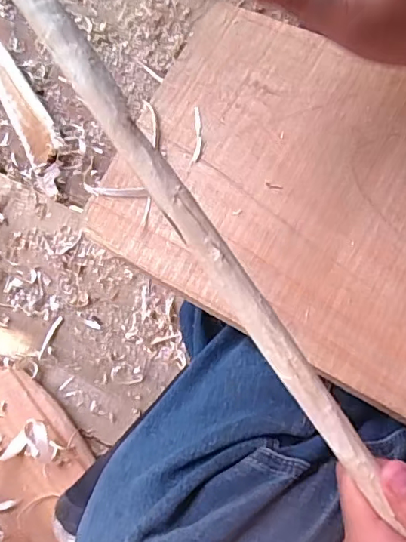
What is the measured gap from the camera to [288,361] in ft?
0.70

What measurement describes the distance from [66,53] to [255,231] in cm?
17.3

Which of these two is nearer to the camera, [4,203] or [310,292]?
[310,292]

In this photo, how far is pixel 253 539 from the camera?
0.871 ft

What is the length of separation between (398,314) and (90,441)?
0.30 meters

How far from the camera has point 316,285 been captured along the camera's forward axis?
12.21 inches

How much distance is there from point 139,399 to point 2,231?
0.681ft

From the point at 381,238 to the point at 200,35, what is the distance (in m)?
0.19

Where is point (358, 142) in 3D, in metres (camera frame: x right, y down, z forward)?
(0.098, -0.081, 0.328)

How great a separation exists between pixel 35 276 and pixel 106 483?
0.25 metres

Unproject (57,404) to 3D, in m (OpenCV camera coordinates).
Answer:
(-0.130, 0.118, 0.477)

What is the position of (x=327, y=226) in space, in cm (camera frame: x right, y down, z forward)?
(7.5, -2.8, 31.8)

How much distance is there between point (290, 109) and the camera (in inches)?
13.38

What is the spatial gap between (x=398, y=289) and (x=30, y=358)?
0.33 metres

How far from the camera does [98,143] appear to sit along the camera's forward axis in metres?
0.52

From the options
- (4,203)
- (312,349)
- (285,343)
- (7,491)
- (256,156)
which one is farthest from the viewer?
(4,203)

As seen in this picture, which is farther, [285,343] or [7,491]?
[7,491]

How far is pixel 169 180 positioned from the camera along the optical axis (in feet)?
0.62

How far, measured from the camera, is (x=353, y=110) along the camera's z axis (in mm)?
334

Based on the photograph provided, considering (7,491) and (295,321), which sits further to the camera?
(7,491)

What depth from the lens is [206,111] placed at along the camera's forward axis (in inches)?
13.58

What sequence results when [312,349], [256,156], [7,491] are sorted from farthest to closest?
[7,491]
[256,156]
[312,349]

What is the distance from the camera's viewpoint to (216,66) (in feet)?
1.16
